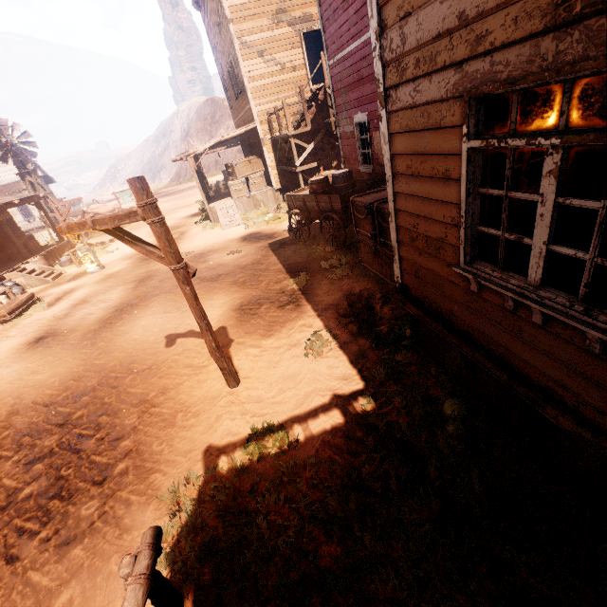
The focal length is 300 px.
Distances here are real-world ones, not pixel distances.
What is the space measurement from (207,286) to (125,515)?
21.3 feet

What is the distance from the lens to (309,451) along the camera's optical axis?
12.5 feet

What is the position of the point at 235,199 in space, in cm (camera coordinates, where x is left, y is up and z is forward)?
(374, 572, 1672)

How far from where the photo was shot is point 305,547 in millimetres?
2934

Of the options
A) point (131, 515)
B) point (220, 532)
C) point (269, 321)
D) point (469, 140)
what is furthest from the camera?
point (269, 321)

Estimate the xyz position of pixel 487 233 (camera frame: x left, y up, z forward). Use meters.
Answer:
(-1.71, 0.65, 2.82)

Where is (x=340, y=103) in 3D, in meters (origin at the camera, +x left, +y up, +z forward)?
(-1.26, 6.90, 10.48)

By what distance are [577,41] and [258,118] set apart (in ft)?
53.7

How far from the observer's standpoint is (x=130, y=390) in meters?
5.75

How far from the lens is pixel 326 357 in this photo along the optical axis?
5230 millimetres

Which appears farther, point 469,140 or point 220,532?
point 220,532

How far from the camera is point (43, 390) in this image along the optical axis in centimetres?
651

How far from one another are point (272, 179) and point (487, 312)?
1585cm

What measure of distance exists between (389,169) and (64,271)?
1758cm

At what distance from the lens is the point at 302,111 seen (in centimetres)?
1580

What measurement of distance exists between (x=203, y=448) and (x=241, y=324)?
3068 mm

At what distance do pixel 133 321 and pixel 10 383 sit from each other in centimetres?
285

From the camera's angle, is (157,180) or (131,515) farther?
(157,180)

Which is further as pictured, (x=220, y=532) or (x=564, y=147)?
(x=220, y=532)

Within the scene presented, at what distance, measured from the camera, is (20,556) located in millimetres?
3545

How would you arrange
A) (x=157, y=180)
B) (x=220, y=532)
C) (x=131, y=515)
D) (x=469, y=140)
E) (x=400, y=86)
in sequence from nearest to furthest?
(x=469, y=140)
(x=400, y=86)
(x=220, y=532)
(x=131, y=515)
(x=157, y=180)

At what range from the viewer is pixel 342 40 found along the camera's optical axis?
8984 millimetres

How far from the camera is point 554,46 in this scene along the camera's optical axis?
1705mm
